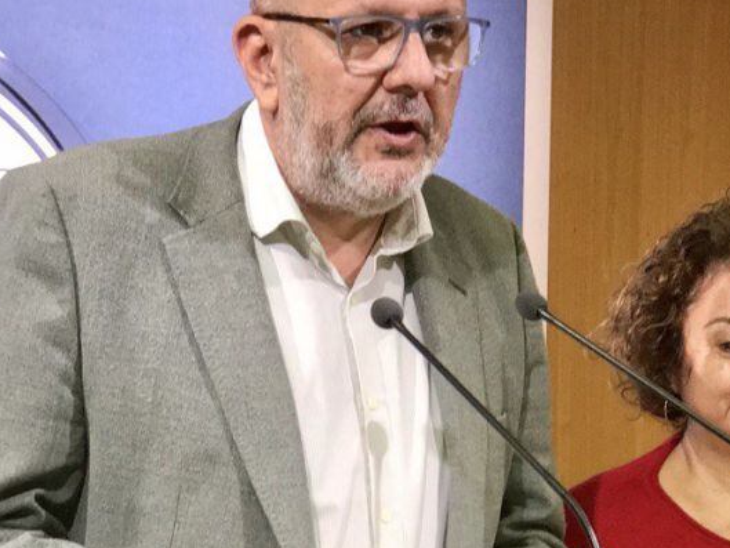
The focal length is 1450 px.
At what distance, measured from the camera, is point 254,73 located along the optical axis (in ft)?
4.88

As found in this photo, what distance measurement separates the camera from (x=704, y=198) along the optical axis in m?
3.47

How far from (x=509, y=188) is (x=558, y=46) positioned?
0.48 metres

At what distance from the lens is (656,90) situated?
3.38 m

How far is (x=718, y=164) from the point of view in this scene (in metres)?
3.48

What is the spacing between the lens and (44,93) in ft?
7.68

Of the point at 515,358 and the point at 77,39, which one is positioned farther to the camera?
the point at 77,39

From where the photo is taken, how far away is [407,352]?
1485mm

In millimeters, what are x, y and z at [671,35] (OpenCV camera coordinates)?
(708, -551, 3404)

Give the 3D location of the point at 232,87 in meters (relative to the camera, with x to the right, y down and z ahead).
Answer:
(-0.23, -0.33, 2.54)

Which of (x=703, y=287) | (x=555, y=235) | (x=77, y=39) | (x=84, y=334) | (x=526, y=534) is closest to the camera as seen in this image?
(x=84, y=334)

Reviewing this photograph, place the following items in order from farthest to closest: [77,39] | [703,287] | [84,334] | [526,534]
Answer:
[77,39]
[703,287]
[526,534]
[84,334]

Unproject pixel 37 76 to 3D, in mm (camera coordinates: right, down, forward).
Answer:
(-533, -321, 2349)

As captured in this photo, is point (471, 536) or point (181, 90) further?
point (181, 90)

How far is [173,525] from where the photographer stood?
1283 mm

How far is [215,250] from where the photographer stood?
1.39 metres

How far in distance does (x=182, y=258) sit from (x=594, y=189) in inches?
80.3

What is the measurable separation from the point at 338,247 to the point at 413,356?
137 millimetres

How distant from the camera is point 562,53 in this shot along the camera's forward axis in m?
3.22

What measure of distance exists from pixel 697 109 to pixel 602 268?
474 mm

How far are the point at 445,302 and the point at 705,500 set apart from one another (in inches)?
20.5

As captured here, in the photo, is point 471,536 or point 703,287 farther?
point 703,287

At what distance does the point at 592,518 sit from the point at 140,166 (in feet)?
2.45
